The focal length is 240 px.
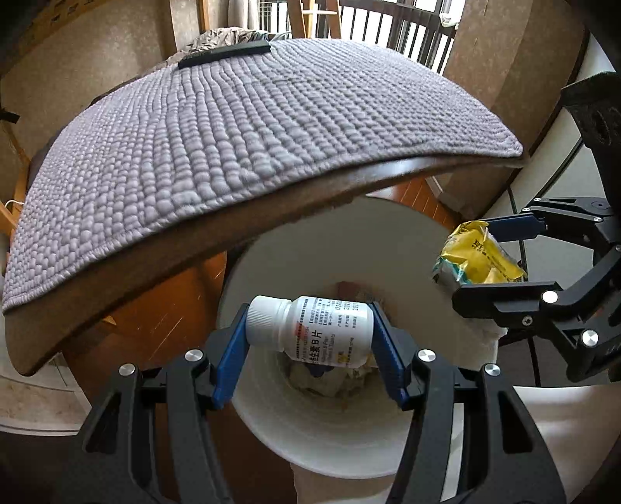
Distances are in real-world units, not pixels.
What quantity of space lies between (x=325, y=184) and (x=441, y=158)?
0.107 meters

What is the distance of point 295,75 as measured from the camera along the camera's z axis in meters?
0.215

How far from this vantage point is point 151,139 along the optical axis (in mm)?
152

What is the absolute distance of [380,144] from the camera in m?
0.154

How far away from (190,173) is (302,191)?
72 millimetres

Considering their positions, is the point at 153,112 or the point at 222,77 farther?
the point at 222,77

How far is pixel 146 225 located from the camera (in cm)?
11.3

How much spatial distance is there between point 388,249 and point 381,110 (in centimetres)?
15.5

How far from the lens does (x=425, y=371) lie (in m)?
0.064

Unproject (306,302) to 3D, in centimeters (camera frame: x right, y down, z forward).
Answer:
(-0.1, 2.0, 9.6)

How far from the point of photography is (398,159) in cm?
15.4

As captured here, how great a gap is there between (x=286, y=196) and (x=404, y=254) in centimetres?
18.4

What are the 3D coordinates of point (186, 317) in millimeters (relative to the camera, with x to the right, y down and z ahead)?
(-501, 261, 866)

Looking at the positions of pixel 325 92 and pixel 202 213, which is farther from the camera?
pixel 325 92

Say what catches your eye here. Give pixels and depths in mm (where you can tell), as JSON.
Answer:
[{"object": "dark flat bar", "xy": [225, 54]}, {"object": "white pill bottle", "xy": [310, 330], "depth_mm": 87}, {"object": "grey quilted mat", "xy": [248, 131], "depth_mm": 154}, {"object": "white trash bin", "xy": [271, 255], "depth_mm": 213}, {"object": "packet", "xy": [477, 255], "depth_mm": 103}]

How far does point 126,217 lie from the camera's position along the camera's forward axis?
0.114m

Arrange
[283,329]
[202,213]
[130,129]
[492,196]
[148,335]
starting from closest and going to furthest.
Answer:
[283,329] < [202,213] < [130,129] < [148,335] < [492,196]

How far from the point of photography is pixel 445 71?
825 mm
